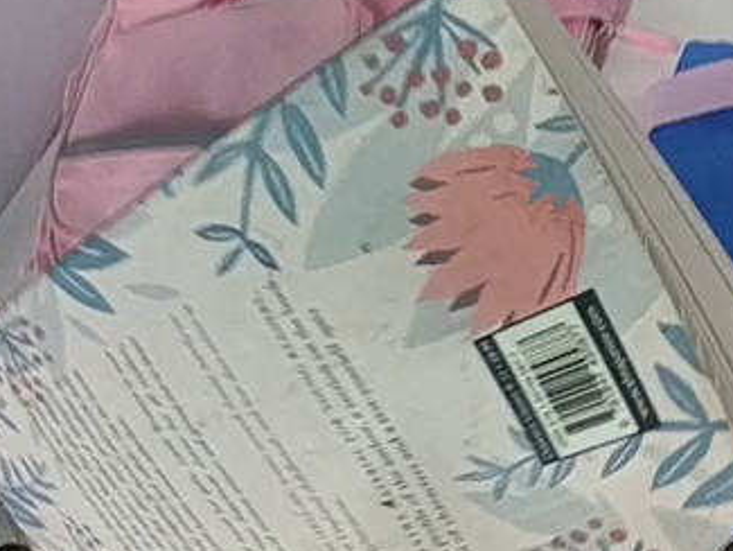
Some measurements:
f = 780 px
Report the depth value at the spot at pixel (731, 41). 0.329 m
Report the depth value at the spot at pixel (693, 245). 0.123 m
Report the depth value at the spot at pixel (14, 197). 0.681 m
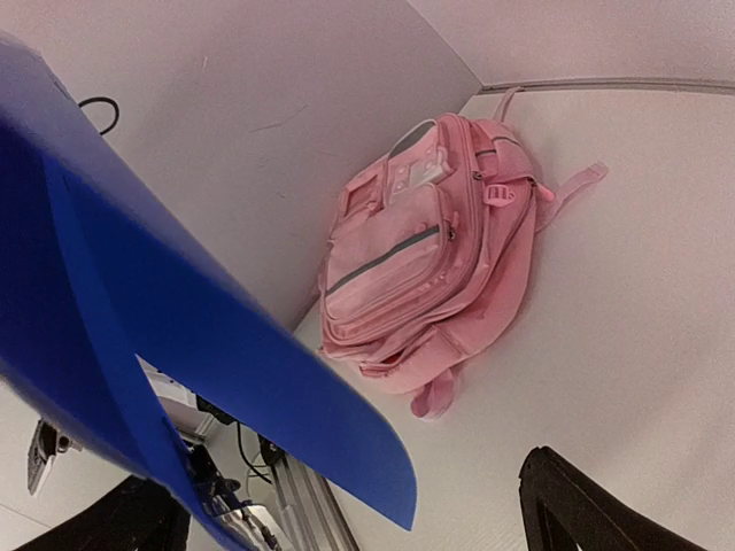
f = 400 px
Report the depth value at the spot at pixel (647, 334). 0.289 m
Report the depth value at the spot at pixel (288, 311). 0.821 m
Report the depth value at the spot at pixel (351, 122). 0.735 m
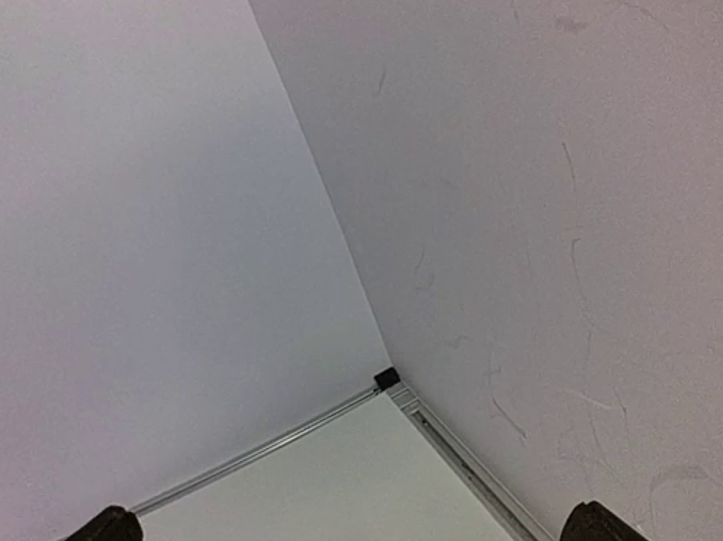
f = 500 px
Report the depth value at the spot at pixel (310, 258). 0.597 m
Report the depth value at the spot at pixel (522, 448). 0.361 m
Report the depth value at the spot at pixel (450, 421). 0.507 m
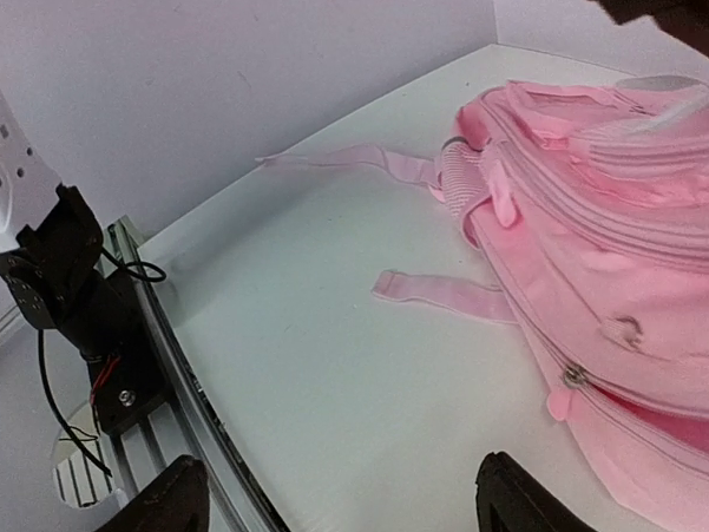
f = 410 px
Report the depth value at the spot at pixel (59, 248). 0.235 m
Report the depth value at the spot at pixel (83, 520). 0.206 m
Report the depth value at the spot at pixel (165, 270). 0.409 m
